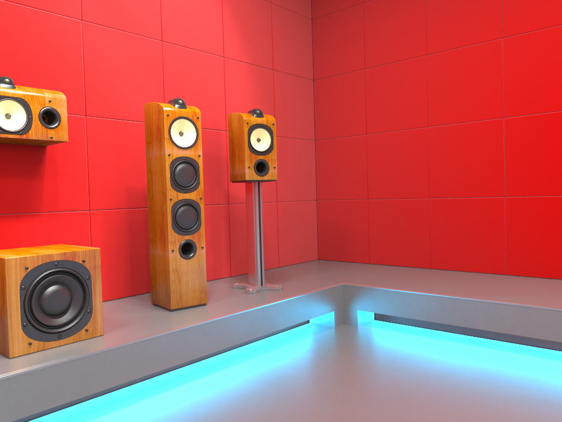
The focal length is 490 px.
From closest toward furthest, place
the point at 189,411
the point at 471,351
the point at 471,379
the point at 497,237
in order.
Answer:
1. the point at 189,411
2. the point at 471,379
3. the point at 471,351
4. the point at 497,237

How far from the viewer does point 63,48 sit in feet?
8.17

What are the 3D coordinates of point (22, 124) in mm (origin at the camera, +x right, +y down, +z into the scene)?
(-1129, -377, 2123)

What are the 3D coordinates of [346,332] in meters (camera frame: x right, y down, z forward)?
(0.38, 0.70, 2.82)

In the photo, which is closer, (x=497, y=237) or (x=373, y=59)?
(x=497, y=237)

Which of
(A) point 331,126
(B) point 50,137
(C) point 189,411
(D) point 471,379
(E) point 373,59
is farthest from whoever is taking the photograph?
(A) point 331,126

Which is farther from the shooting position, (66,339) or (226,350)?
(226,350)

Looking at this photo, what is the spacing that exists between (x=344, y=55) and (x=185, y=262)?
7.48ft

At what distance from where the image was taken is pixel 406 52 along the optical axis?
138 inches

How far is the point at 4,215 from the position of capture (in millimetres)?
2279

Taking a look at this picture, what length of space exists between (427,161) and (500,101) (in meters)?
0.61

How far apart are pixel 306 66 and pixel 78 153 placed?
211 cm

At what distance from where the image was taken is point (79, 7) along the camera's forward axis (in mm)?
2552

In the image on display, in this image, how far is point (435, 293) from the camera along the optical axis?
8.55ft

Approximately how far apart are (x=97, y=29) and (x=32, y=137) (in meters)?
0.81

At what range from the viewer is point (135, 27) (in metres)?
2.80

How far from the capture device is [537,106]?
2954mm

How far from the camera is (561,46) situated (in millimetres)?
2855

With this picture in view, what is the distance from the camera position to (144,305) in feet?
8.35

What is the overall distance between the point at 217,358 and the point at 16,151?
1.39 m

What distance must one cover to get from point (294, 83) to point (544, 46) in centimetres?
176

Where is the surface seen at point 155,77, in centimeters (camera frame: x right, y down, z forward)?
(-75, -80, 290)

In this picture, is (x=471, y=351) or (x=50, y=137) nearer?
(x=50, y=137)
